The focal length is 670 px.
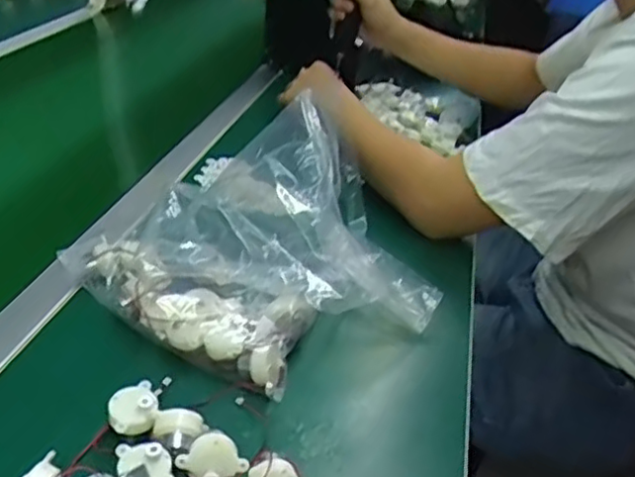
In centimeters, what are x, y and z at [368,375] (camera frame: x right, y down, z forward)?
(4.4, 11.9, 58.0)

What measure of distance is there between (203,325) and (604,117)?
16.25 inches

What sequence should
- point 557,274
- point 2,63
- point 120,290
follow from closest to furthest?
1. point 120,290
2. point 557,274
3. point 2,63

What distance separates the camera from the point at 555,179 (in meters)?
0.639

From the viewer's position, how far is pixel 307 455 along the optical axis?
0.463 m

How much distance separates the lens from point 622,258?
706 millimetres

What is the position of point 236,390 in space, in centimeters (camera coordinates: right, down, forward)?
(-6.1, 11.5, 50.3)

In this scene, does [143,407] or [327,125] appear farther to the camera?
[327,125]

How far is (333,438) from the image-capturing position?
489 millimetres

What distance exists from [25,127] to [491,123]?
103.1 centimetres

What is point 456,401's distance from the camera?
0.543 m

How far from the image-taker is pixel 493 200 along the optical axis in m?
0.651

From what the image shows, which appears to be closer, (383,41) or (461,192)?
(461,192)

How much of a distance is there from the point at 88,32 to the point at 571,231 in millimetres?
1100

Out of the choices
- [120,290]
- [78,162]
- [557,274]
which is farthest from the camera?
[78,162]

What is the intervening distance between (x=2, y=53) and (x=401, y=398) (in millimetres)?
1206

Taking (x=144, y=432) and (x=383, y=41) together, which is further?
(x=383, y=41)

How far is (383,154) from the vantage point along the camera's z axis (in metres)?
0.759

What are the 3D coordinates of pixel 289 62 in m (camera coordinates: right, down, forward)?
(-0.045, -0.282, 1.068)

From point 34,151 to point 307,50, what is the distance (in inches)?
31.91

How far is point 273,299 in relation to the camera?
53.0 centimetres

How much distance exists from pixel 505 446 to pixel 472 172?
381 mm

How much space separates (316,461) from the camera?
0.460 m
